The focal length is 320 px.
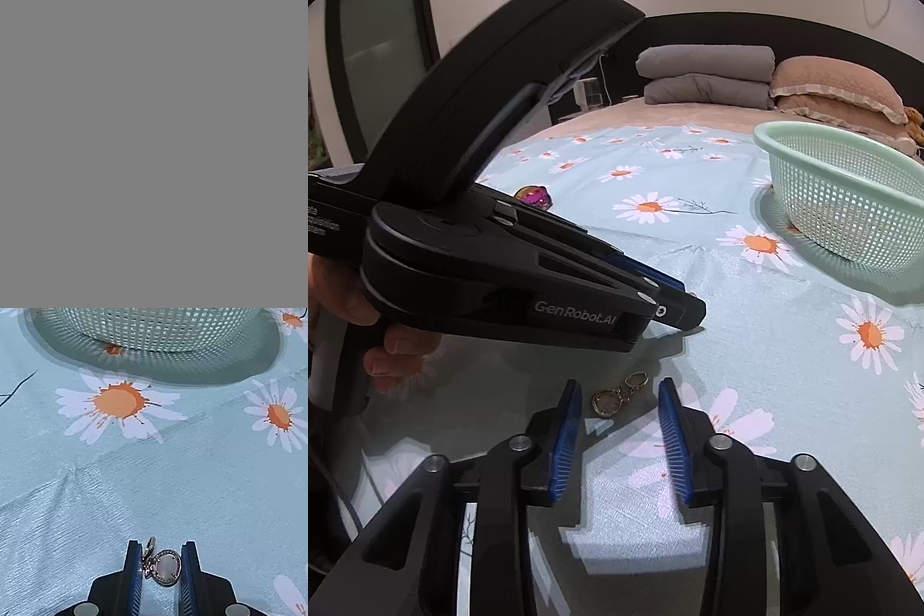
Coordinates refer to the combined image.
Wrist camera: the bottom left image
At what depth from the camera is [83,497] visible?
5.20 inches

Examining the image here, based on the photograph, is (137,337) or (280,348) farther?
(280,348)

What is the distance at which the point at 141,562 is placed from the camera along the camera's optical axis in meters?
0.118

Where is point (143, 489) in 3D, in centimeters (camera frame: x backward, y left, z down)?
(-13.9, 0.4, 1.2)

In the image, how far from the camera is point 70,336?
196 mm

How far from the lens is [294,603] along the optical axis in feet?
0.390

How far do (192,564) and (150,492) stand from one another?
0.151 feet

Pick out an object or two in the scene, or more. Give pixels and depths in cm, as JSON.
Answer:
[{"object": "small silver pendant", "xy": [164, 569], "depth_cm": 12.0}, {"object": "daisy-print cloth", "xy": [212, 472], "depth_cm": 15.1}]

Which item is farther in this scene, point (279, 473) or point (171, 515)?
point (279, 473)

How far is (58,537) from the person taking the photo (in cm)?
12.1

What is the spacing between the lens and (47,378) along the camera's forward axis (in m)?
0.169

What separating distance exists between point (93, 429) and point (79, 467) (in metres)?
0.023

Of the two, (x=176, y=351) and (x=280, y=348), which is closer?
(x=176, y=351)

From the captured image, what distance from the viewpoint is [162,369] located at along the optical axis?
0.613 feet

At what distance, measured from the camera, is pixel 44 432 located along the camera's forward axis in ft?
0.482

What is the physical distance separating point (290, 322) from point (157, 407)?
0.185 metres

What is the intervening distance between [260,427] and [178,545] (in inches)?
3.51

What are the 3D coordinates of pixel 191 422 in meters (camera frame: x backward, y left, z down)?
(-0.165, -0.020, -0.021)
